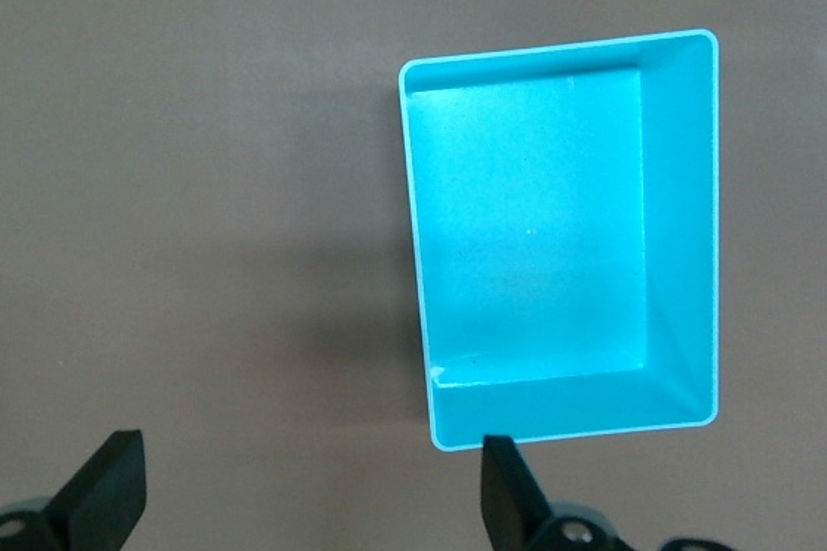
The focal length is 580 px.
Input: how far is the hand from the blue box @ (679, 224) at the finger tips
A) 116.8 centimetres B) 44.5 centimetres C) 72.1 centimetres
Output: B
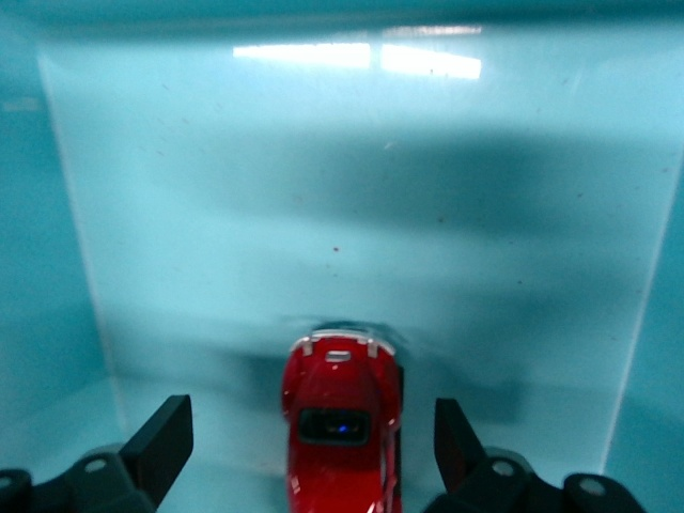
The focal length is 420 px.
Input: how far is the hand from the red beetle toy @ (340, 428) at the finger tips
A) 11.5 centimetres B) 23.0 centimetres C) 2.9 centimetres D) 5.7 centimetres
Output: C
